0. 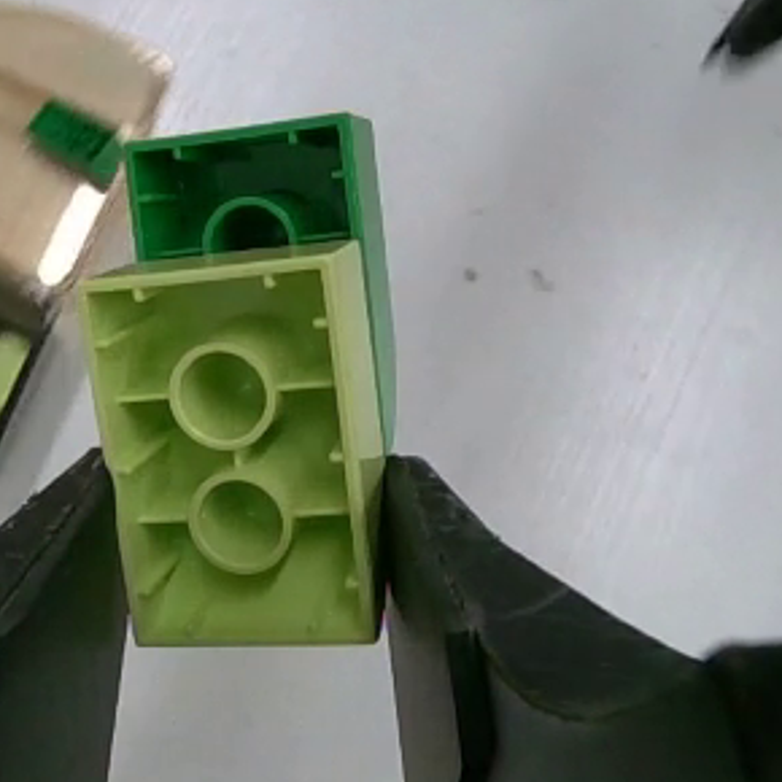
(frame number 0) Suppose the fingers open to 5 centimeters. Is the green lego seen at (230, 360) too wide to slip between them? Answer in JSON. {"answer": false}
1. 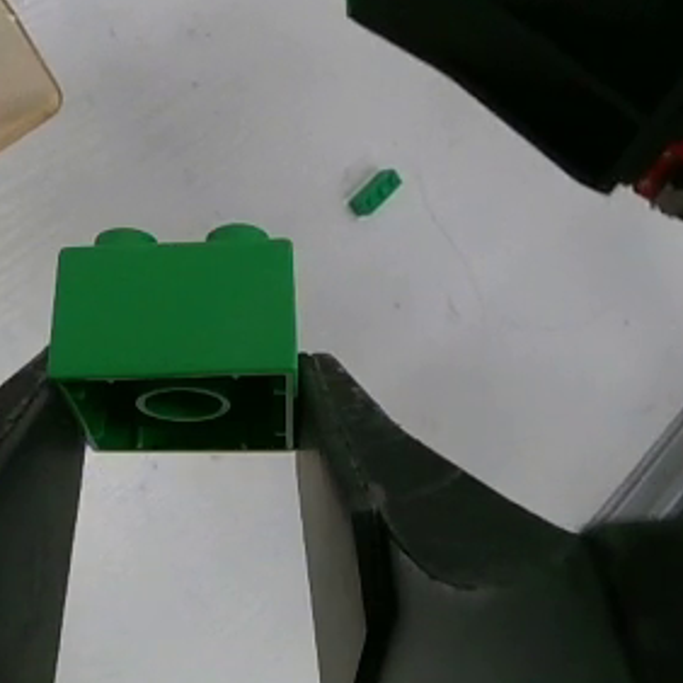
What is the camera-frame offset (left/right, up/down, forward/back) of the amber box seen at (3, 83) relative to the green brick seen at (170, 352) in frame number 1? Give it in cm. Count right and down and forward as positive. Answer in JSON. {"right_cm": -6.1, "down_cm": -6.7, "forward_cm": 17.0}
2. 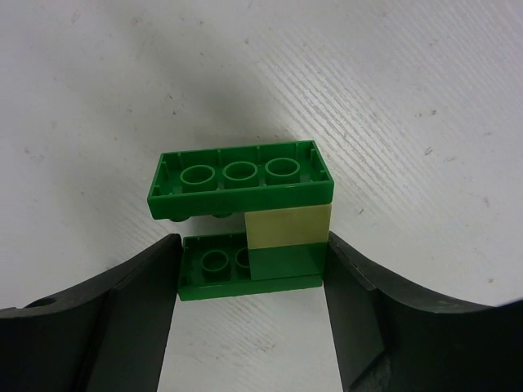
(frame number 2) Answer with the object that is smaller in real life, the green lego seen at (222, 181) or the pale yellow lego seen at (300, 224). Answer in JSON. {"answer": "pale yellow lego"}
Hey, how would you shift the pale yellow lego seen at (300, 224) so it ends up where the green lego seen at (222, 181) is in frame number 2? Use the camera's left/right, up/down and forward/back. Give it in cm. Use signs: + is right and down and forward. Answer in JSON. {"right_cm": -2.9, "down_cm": -1.6, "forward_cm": 0.3}
